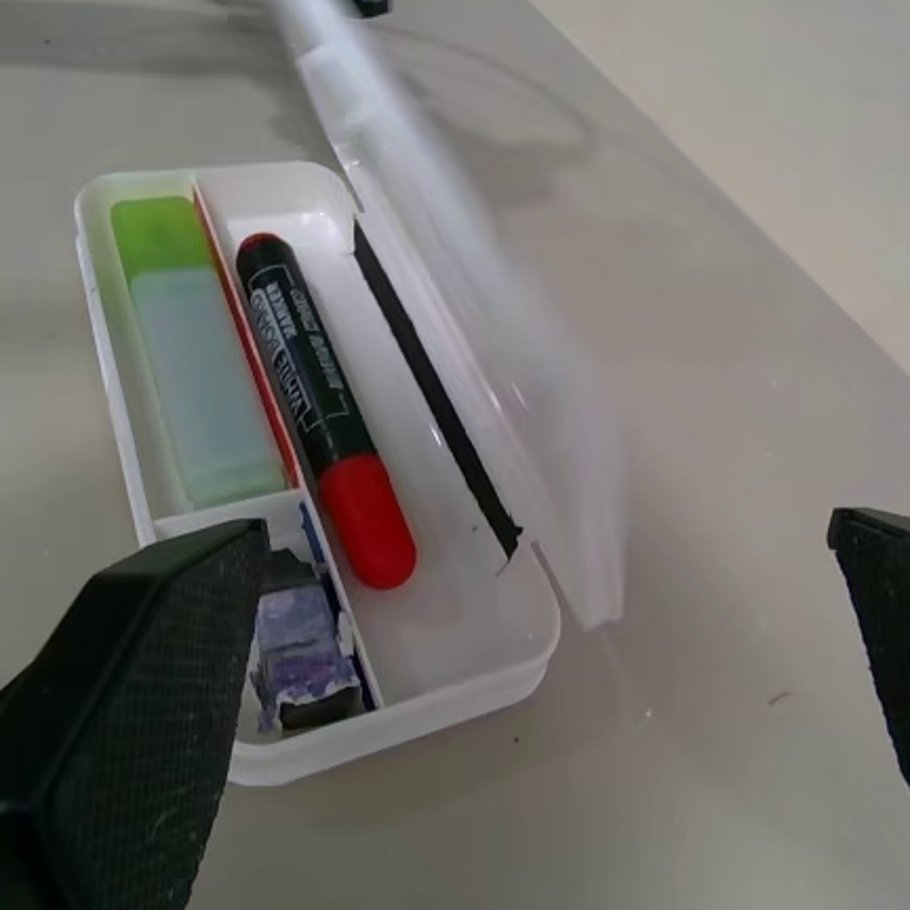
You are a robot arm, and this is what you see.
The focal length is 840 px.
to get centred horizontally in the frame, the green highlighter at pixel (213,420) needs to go right.
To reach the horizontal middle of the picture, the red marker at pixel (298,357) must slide right.
